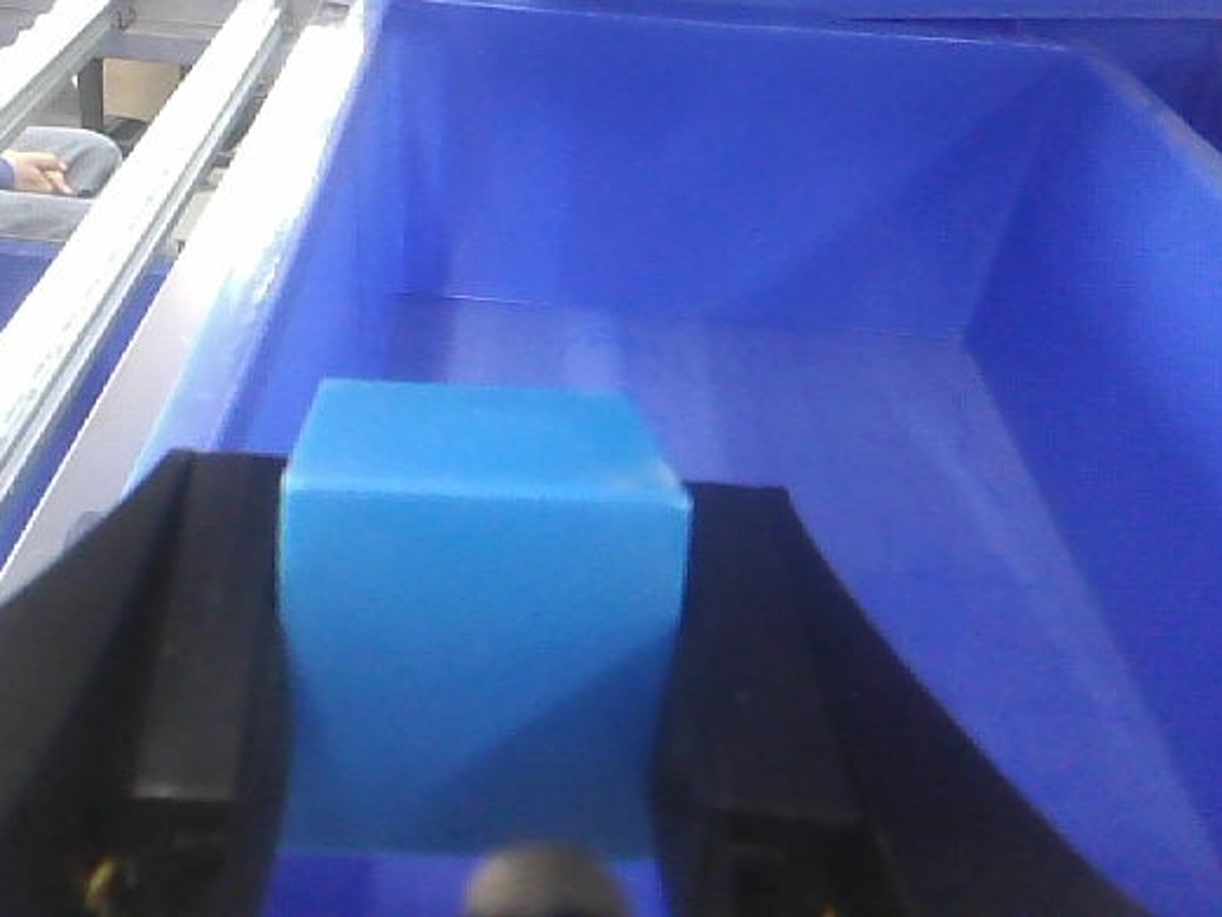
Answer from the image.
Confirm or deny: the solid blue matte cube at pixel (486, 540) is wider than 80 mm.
No.

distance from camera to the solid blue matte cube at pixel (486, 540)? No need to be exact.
9 cm.

